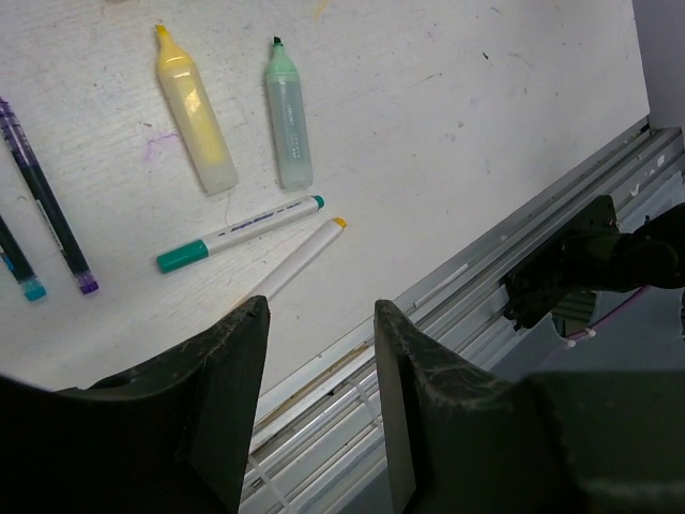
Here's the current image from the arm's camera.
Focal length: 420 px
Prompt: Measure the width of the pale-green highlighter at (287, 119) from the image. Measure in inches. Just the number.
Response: 1.0

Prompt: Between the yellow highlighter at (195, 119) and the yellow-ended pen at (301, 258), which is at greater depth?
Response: yellow-ended pen

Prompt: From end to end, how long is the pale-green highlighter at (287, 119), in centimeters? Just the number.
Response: 10.6

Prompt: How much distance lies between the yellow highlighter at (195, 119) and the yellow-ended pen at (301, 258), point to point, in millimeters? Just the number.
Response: 117

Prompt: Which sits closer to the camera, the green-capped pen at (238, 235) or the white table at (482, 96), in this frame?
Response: green-capped pen

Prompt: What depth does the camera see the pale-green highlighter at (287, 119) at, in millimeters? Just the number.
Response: 288

